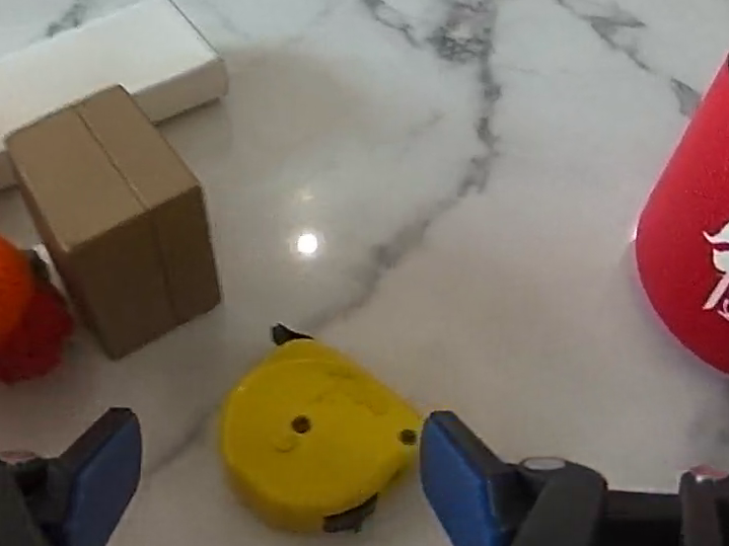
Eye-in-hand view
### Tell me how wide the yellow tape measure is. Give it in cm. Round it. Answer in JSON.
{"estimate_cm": 5}

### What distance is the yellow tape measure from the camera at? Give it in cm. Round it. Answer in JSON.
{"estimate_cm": 21}

